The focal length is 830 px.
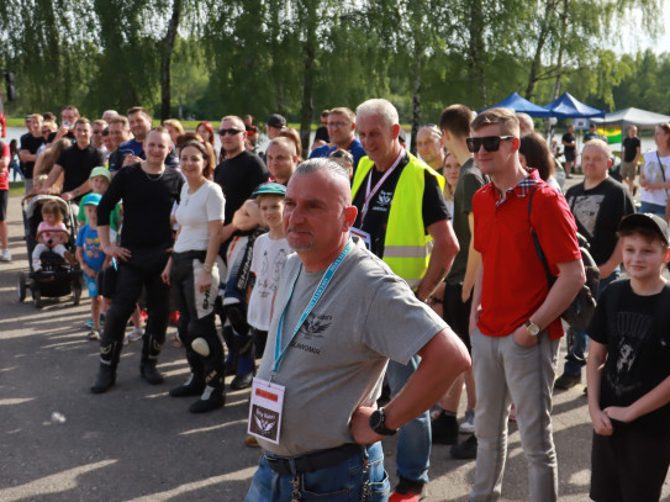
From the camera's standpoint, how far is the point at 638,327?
3.54 meters

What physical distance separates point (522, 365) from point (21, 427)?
391 centimetres

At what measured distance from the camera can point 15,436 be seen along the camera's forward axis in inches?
236

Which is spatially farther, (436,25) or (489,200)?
(436,25)

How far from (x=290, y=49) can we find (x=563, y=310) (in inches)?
830

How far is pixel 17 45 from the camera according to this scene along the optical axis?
79.4 ft

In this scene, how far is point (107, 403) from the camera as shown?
6.70 metres

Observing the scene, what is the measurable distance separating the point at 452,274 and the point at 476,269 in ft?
2.59

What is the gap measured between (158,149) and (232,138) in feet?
2.57

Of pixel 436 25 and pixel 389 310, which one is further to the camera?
pixel 436 25

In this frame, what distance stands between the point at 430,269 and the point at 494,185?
865 millimetres

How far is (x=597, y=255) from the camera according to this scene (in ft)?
20.1

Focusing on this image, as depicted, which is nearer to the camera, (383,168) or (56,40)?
(383,168)

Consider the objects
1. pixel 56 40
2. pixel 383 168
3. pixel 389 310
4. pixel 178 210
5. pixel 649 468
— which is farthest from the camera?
pixel 56 40

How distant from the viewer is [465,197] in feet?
18.1

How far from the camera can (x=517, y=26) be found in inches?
1122

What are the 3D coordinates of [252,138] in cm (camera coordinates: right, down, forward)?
(-129, -179, 1342)

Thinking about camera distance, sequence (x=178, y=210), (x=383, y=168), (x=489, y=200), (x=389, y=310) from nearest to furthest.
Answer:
(x=389, y=310)
(x=489, y=200)
(x=383, y=168)
(x=178, y=210)

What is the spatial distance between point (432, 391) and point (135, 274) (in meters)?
4.88

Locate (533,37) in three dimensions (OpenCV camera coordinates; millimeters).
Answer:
(7221, -7767, 29576)

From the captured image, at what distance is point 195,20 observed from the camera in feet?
78.7

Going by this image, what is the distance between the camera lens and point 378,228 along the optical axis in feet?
16.3

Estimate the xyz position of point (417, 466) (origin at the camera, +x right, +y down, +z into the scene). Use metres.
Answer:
(0.47, 1.23, 4.72)
